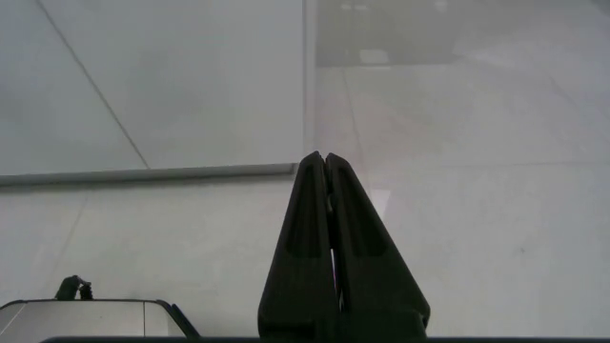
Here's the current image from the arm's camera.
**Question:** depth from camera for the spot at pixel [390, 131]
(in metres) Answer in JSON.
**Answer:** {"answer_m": 0.945}

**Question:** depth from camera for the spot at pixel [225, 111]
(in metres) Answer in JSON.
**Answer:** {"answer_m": 0.629}

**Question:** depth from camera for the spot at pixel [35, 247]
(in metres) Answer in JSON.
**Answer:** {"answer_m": 0.764}

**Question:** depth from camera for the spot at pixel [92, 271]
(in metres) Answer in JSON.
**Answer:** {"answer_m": 0.724}

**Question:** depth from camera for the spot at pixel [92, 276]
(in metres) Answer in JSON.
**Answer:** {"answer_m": 0.717}

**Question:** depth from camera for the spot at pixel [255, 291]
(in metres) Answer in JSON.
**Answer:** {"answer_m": 0.684}

